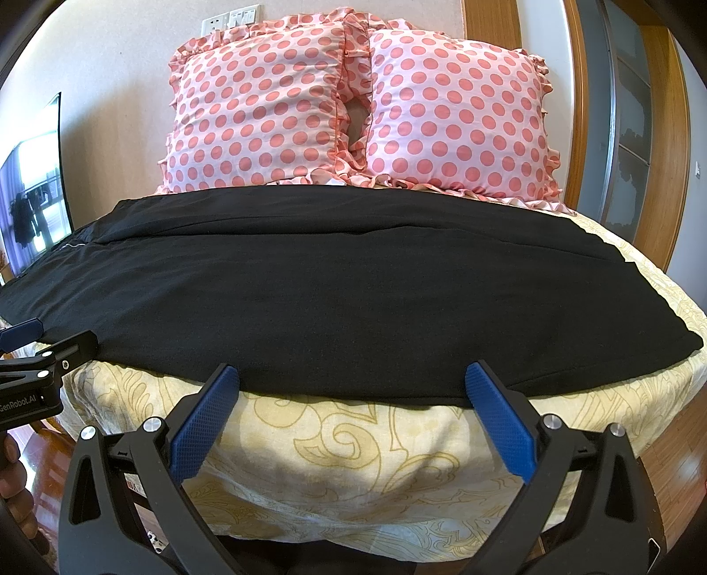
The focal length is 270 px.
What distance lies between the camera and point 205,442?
7.2cm

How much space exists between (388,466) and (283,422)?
4.4cm

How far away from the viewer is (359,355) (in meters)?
0.124

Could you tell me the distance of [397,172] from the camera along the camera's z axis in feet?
1.530

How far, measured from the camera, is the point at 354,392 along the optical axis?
108mm

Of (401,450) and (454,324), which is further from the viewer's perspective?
(454,324)

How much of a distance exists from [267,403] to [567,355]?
0.521 ft

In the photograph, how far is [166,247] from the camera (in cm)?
24.1

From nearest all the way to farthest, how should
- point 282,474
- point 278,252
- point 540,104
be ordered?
point 282,474, point 278,252, point 540,104

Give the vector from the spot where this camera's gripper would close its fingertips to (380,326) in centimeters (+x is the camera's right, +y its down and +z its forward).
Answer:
(1.3, -1.6, 1.3)

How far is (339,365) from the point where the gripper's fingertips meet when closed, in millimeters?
12

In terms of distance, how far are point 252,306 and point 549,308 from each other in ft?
0.642

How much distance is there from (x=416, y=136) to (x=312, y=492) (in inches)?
20.16

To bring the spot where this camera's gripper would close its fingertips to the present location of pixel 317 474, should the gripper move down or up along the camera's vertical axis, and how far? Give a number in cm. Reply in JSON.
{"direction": "down", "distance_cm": 3.3}

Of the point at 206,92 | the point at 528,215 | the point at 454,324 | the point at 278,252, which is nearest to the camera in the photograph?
the point at 454,324

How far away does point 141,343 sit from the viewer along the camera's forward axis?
12.4cm

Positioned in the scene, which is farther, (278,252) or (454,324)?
(278,252)

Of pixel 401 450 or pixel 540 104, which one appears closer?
pixel 401 450

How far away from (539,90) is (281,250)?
0.636m

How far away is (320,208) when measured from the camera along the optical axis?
307 mm

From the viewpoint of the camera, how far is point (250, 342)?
129 millimetres

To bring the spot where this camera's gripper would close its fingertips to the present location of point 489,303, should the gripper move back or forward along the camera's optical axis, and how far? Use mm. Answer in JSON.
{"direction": "forward", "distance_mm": 28}

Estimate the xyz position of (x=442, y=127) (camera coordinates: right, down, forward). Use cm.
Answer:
(16.1, -28.8, 41.0)

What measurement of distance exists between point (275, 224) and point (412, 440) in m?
0.235

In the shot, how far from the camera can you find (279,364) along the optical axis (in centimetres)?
11.9

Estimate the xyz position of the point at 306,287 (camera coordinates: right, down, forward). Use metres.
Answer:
(-0.030, 0.000, 0.172)

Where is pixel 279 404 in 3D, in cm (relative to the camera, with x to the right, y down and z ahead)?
(-3.1, 4.9, 10.5)
